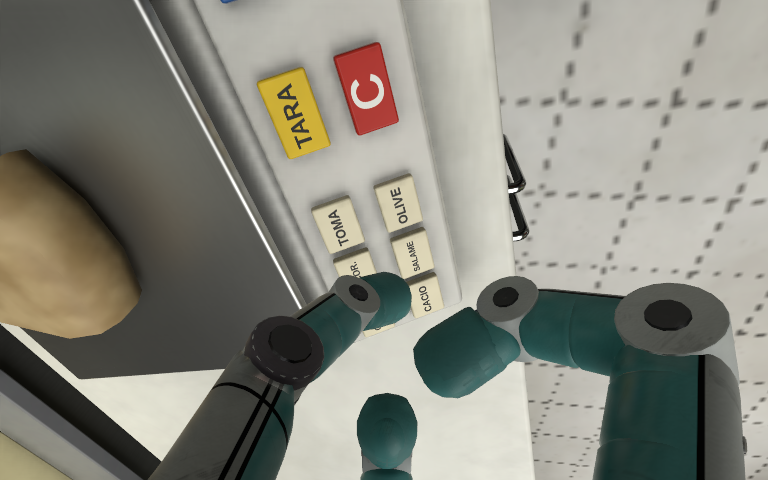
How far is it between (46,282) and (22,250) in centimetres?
2.3

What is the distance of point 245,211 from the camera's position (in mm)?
243

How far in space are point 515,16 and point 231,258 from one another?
3.419 feet

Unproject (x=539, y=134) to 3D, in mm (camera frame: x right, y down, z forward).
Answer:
(479, -325, 1154)

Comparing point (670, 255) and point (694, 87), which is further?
point (670, 255)

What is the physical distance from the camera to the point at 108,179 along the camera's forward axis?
24.1 cm

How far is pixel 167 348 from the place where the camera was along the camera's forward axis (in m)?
0.34

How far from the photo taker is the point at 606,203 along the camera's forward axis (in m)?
1.26

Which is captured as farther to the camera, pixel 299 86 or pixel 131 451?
pixel 131 451

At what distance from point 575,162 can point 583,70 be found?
0.28m

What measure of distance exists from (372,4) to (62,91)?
18.3 cm

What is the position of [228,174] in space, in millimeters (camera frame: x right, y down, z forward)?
(-95, -40, 229)

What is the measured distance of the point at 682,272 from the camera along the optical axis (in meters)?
1.38

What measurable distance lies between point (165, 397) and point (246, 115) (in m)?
0.55

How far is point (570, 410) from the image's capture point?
76.28 inches

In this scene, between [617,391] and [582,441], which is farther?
[582,441]

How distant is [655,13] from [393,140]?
1088mm

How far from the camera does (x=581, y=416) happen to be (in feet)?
6.42

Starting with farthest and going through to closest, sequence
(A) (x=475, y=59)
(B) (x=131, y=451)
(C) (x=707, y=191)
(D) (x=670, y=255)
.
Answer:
1. (D) (x=670, y=255)
2. (C) (x=707, y=191)
3. (B) (x=131, y=451)
4. (A) (x=475, y=59)

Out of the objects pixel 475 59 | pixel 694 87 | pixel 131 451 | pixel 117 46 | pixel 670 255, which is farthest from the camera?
pixel 670 255

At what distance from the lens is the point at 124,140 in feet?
0.73

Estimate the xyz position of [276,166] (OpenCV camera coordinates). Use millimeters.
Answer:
(-73, -50, 253)

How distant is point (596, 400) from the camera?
1.86 m
